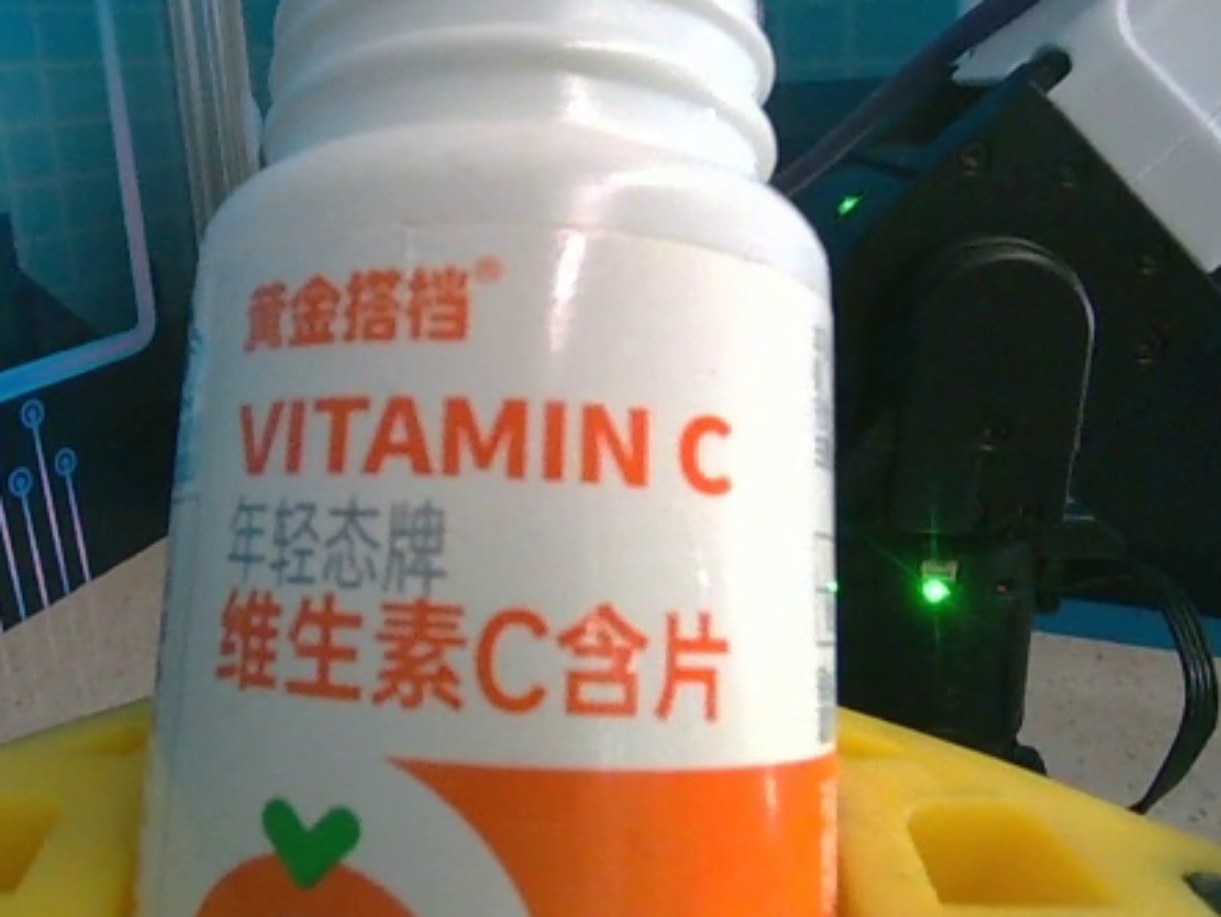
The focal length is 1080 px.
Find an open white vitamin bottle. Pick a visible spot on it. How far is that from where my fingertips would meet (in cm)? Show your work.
Where the fingertips would meet: pixel (475, 755), depth ≈ 9.3 cm
Open white vitamin bottle: pixel (504, 528), depth ≈ 5.2 cm
Ahead = object depth − fingertip depth = 5.2 − 9.3 = -4.1 cm
Right of the fingertips ≈ 0.1 cm
Down from the fingertips ≈ -2.6 cm
Straight-line distance = √(ahead² + right² + down²) = √((-4.1)² + 0.1² + (-2.6)²) = 4.9 cm
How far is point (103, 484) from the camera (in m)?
0.732
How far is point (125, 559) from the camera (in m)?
0.753
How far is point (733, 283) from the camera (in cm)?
5.9
